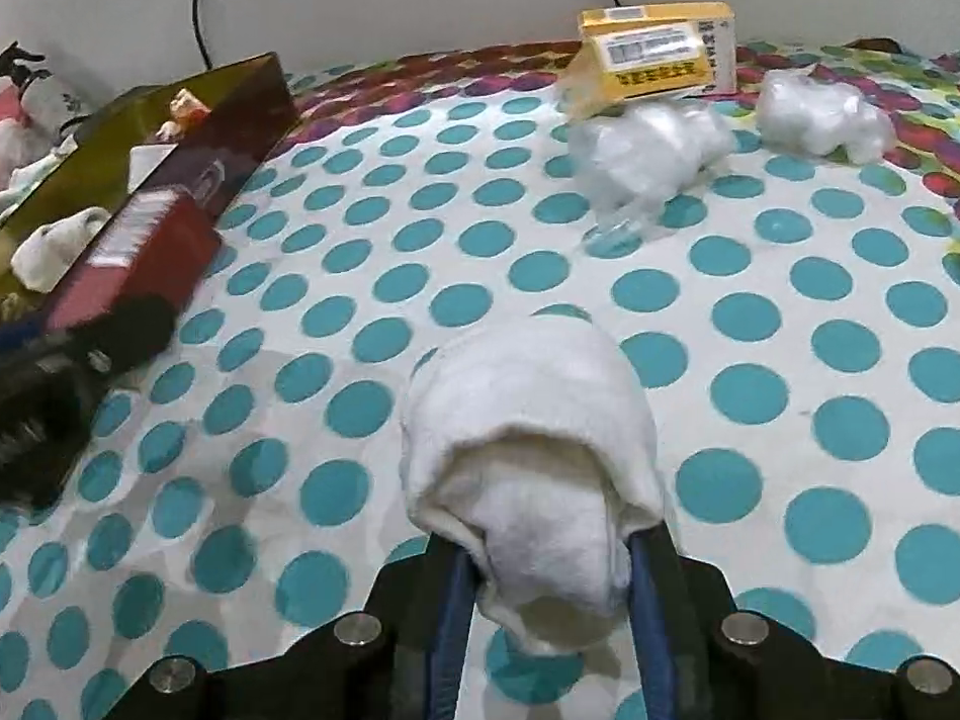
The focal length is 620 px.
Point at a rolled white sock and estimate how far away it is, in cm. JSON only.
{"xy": [531, 464], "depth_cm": 10.0}
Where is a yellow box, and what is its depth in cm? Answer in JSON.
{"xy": [658, 55], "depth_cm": 23.9}
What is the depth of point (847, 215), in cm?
24.2
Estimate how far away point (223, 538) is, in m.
0.176
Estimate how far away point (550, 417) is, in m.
0.100
